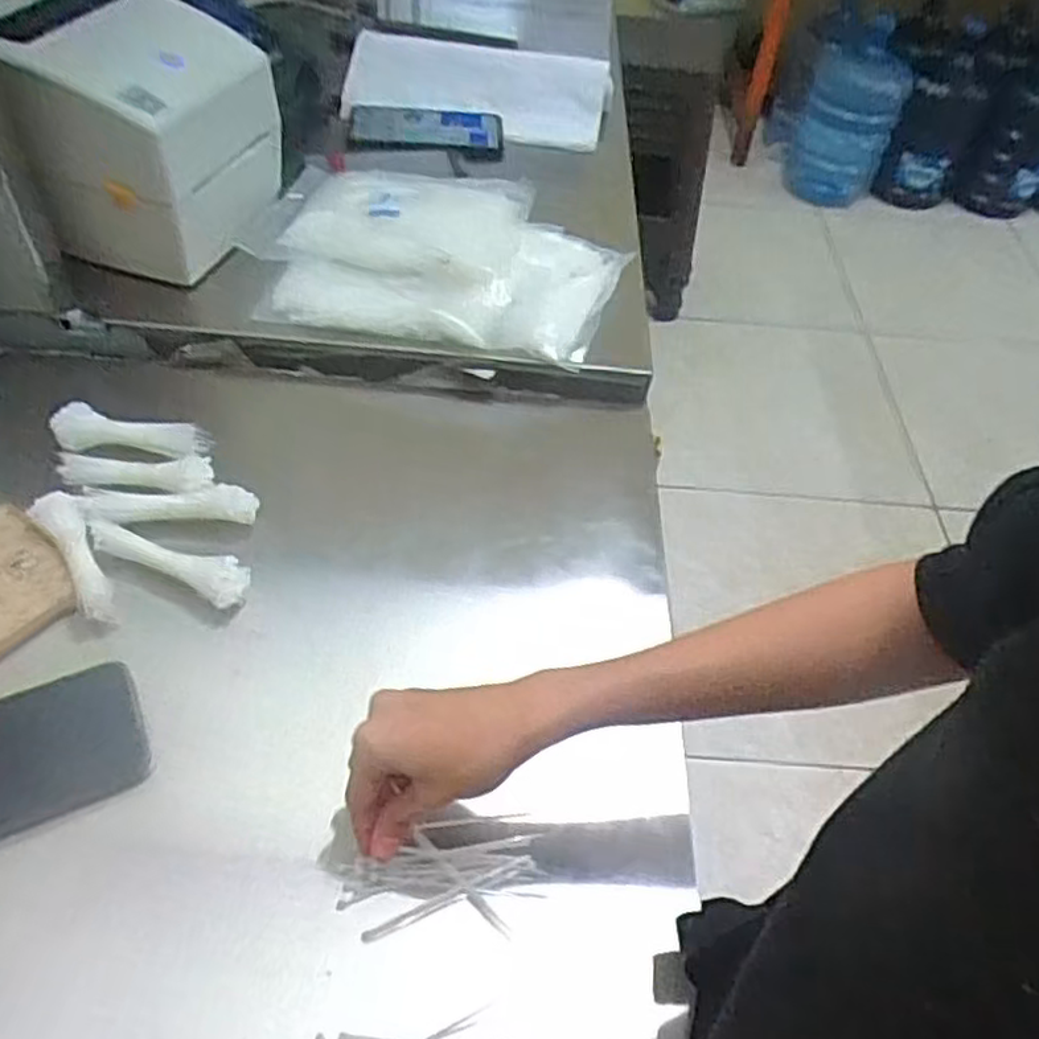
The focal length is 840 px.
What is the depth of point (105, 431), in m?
0.631
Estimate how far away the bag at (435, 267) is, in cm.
78.3
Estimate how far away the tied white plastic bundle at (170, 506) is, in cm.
59.2
